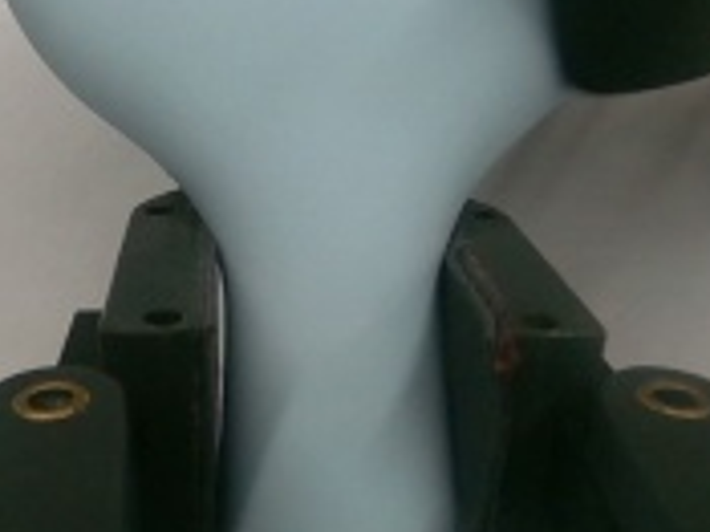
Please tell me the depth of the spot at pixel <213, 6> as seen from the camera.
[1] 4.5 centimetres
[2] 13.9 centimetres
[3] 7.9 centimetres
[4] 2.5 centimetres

[3] 7.9 centimetres

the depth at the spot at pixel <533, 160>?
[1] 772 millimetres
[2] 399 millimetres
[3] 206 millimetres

[3] 206 millimetres

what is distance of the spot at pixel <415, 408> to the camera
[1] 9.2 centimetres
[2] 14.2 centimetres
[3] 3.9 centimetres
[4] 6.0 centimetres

[1] 9.2 centimetres

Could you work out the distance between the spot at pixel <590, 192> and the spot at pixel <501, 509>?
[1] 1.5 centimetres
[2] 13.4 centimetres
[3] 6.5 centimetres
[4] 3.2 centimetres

[2] 13.4 centimetres

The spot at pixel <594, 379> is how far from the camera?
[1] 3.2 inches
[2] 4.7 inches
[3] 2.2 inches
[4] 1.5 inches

[1] 3.2 inches

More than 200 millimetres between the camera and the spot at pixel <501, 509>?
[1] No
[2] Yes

[1] No

